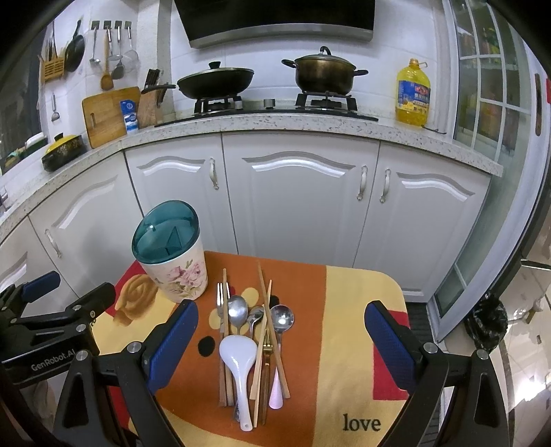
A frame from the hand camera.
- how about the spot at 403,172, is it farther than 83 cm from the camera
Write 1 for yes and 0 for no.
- 0
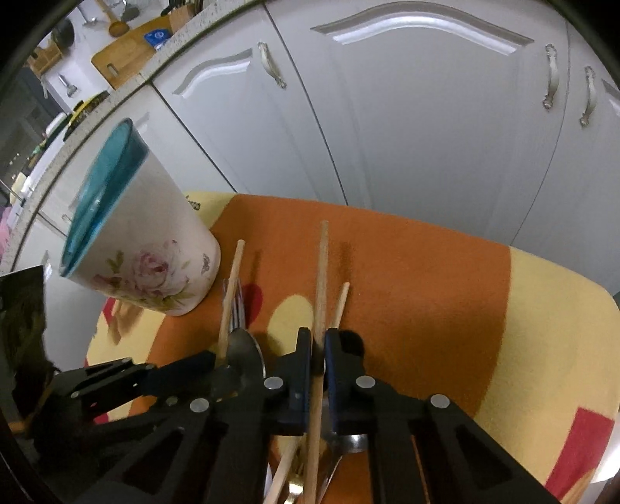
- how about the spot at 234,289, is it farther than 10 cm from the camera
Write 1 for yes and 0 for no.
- 1
